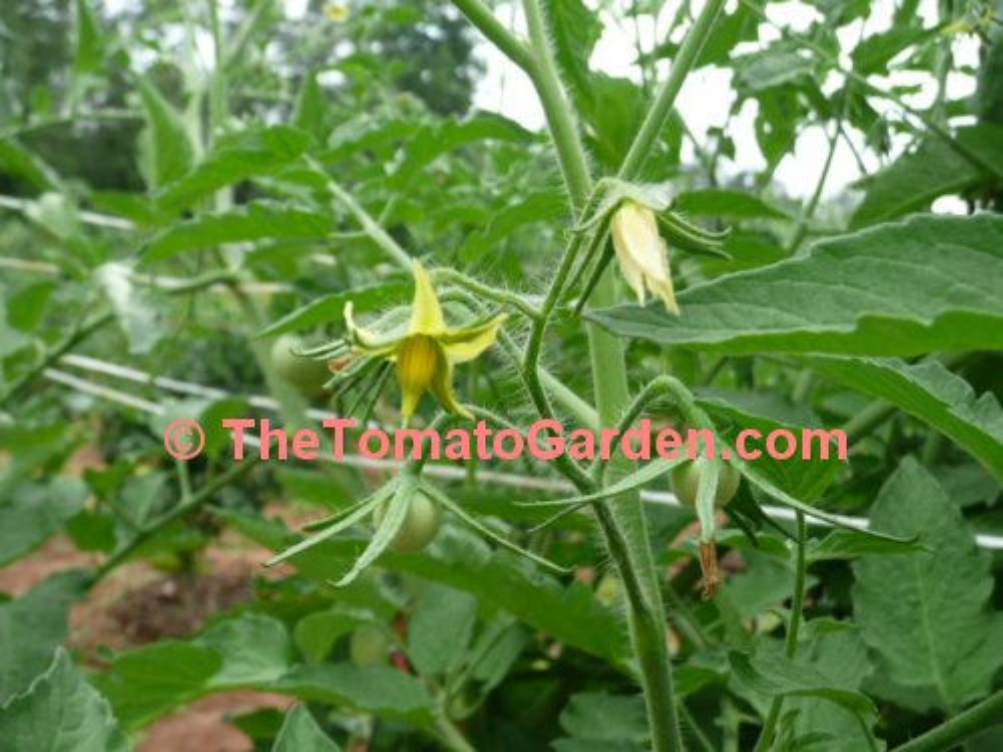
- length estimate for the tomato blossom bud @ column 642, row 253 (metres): 0.019
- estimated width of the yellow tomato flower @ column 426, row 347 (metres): 0.023
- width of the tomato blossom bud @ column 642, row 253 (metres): 0.007
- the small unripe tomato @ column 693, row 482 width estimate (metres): 0.011
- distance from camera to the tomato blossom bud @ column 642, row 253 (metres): 0.284
